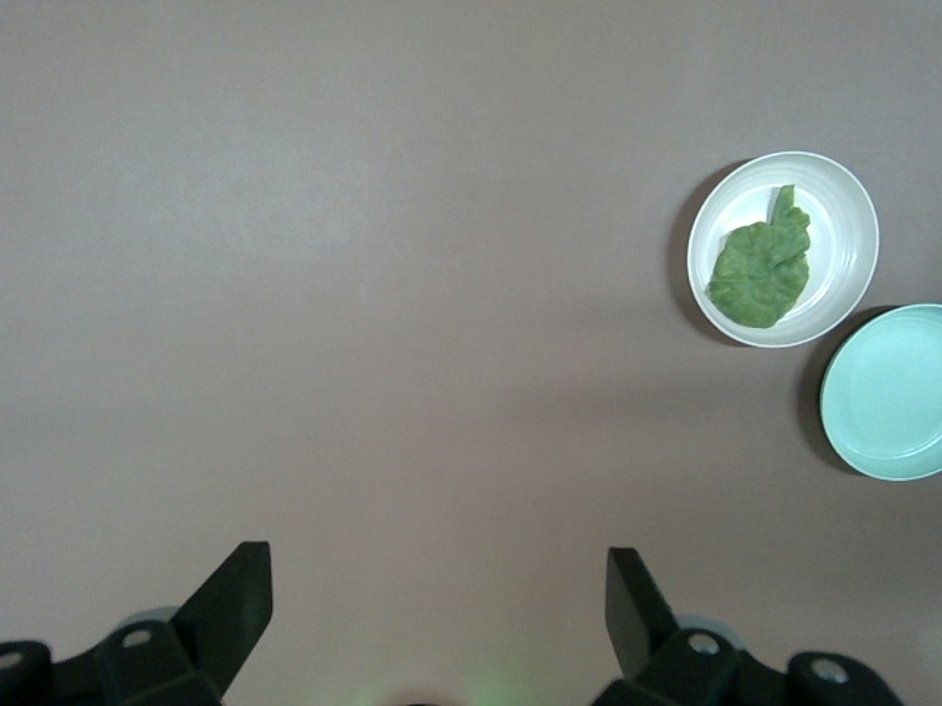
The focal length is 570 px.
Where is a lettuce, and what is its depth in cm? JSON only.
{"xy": [761, 265], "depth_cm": 58.9}
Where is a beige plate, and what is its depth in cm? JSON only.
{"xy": [845, 221], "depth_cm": 58.3}
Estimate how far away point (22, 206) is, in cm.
57.1
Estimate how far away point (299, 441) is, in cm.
62.6
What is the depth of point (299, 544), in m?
0.65
